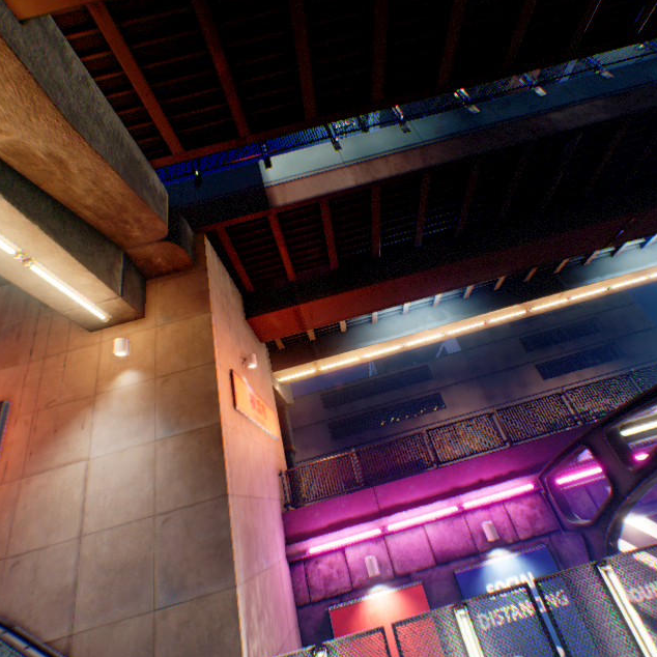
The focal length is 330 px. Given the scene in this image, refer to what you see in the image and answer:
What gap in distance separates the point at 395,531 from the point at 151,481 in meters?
6.80

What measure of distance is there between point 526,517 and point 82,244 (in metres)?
13.3

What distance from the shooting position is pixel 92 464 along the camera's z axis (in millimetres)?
7251

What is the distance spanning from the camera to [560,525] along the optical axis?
8748 mm

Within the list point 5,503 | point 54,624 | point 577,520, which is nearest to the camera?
point 54,624

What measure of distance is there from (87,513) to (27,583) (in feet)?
4.66

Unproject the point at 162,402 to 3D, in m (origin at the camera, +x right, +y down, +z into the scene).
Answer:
(-3.90, 1.73, 7.77)

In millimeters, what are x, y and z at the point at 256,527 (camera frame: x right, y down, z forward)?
(-1682, 4643, 7723)

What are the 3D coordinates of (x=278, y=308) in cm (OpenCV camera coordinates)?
(-197, -79, 1292)

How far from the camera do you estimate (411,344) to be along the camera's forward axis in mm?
19035

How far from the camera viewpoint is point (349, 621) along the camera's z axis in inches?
343

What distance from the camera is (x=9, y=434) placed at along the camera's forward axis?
7.80 meters

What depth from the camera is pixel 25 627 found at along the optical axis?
19.6 ft

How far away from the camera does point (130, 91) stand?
23.7 ft

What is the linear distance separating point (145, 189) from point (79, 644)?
8.94 metres

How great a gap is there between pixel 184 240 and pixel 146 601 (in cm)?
824

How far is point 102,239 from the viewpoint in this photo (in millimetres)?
7933

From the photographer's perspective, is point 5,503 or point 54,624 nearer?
point 54,624

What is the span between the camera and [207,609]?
5.82 meters

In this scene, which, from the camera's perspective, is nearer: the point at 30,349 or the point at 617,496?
the point at 617,496

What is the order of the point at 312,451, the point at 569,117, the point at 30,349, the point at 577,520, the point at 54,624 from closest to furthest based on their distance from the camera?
the point at 54,624 → the point at 577,520 → the point at 30,349 → the point at 569,117 → the point at 312,451

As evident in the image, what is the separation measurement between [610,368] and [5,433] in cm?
4173

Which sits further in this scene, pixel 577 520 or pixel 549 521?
pixel 549 521
